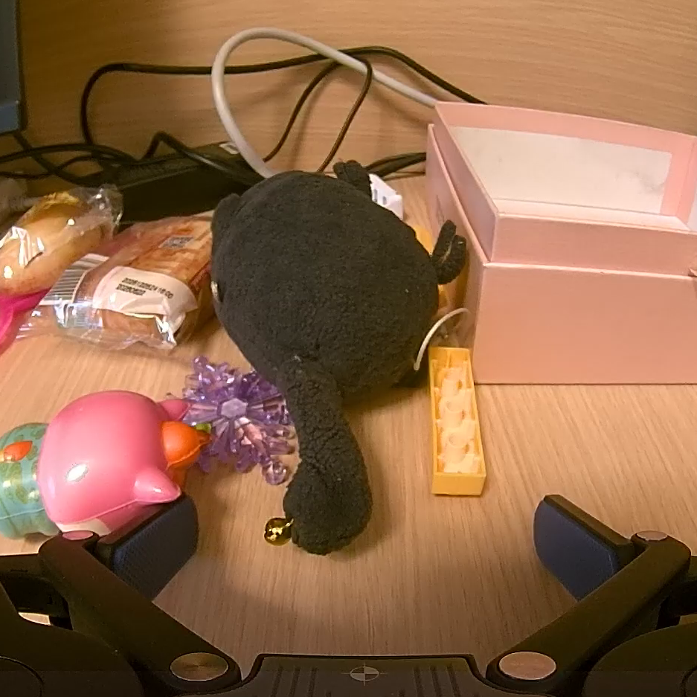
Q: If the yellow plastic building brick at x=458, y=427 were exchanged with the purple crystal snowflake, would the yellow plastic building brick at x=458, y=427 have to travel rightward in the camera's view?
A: no
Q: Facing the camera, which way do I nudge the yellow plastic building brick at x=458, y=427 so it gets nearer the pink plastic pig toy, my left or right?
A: right
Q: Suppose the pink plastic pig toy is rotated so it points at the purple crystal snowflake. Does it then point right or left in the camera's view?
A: right
